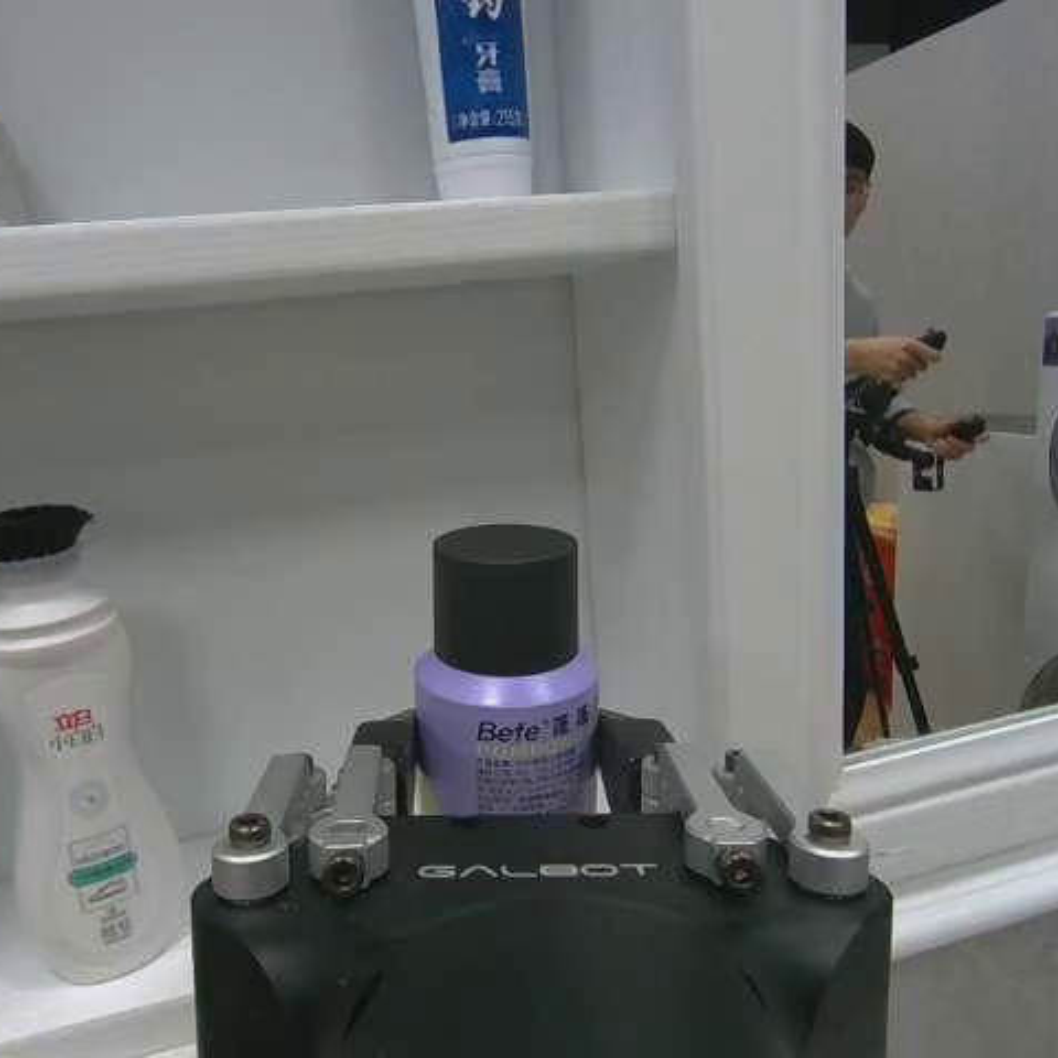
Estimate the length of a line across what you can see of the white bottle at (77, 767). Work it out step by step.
Real size ≈ 14.6 cm
Edges: (26, 508), (118, 975)
Size in pixels = √((118 − 26)² + (975 − 508)²) = 476 px
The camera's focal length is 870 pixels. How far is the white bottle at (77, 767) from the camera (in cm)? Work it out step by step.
Distance = focal length × real size ÷ size in pixels = 870 × 14.6 ÷ 476 = 26.7 cm
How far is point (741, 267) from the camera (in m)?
0.240
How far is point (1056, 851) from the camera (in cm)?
32.3
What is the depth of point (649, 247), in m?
0.251
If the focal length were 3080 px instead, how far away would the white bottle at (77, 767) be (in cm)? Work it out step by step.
Distance = focal length × real size ÷ size in pixels = 3080 × 14.6 ÷ 476 = 94.5 cm
